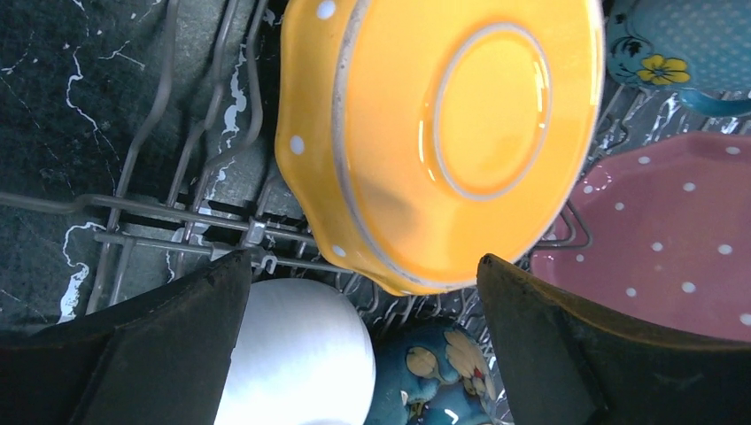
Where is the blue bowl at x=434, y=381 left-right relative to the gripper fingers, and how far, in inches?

1.7 inches to the right

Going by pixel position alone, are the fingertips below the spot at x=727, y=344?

no

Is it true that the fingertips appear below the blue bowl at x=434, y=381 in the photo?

no

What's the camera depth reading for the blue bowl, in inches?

9.3 inches

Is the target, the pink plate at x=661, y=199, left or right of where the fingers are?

right

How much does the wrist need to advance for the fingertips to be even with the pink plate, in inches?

3.8 inches

